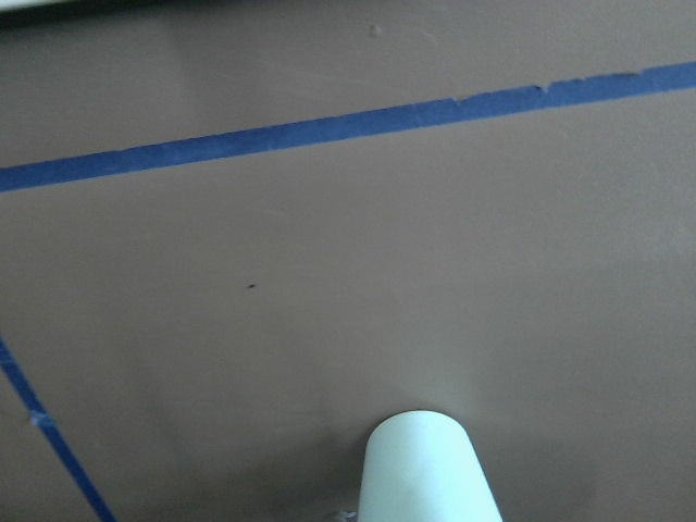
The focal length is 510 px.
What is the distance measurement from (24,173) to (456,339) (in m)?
0.207

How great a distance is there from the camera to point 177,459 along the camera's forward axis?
0.297 metres

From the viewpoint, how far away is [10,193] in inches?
8.39

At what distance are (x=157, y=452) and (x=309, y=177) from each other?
0.633 feet

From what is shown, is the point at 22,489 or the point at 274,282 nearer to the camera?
the point at 274,282

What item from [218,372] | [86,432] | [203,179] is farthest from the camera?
[86,432]

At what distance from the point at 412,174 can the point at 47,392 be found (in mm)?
224

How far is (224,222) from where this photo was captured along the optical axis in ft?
0.722

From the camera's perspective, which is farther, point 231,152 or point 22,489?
point 22,489

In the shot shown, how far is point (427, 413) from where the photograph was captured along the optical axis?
0.894 feet

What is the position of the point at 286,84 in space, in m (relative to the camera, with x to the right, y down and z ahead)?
(-0.023, -0.068, 0.192)

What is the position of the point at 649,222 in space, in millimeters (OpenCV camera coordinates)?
(131, -18, 220)

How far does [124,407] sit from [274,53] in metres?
0.203

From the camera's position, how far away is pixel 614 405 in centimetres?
27.5

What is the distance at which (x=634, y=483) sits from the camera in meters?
0.308

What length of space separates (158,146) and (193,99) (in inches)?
0.97

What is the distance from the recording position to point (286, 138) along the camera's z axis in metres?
0.202

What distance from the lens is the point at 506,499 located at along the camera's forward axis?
0.316 meters

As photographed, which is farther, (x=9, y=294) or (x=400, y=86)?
(x=9, y=294)

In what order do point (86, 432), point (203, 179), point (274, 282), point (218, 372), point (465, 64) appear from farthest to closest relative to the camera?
point (86, 432)
point (218, 372)
point (274, 282)
point (203, 179)
point (465, 64)

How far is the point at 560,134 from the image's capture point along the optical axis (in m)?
0.201

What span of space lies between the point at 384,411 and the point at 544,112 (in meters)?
0.171

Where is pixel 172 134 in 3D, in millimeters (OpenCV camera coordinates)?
(-70, -52, 201)
